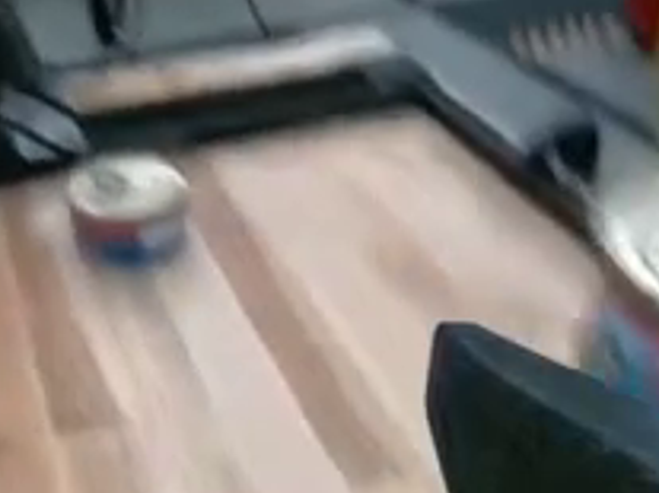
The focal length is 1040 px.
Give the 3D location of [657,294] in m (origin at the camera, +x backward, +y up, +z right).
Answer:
(-0.233, -0.009, 0.066)

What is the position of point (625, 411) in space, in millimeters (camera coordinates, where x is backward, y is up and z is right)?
(-89, -13, 23)

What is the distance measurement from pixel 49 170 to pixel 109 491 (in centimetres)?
34.5

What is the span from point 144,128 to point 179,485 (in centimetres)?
39.1

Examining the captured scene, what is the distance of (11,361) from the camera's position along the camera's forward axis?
0.587 metres

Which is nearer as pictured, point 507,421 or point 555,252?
point 507,421

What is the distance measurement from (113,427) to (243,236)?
0.202 metres

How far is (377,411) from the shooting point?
1.856 feet

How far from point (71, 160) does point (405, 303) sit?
11.63 inches

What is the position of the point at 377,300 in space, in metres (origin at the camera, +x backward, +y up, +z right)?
(-0.653, -0.032, 0.025)

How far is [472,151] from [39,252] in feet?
1.115

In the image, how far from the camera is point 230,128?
0.834 m

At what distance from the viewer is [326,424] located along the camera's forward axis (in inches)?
21.92

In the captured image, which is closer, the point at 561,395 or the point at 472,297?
the point at 561,395

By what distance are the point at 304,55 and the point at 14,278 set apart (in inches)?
15.86

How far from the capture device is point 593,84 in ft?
9.844

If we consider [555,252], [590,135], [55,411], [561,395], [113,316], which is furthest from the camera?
[590,135]

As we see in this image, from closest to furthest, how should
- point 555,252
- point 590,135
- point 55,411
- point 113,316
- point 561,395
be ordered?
point 561,395 < point 55,411 < point 113,316 < point 555,252 < point 590,135

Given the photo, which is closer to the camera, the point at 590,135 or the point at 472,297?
the point at 472,297

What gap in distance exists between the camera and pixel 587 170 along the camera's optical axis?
30.42 inches

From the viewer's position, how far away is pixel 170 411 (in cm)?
55.7

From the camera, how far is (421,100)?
878 mm

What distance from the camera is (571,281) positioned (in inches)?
26.59
